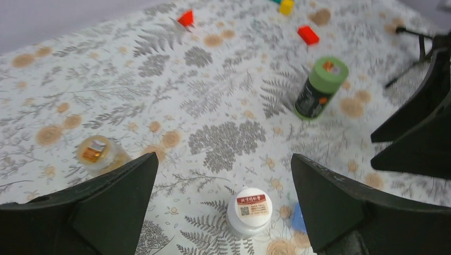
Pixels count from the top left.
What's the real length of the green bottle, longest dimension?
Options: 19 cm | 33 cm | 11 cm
11 cm
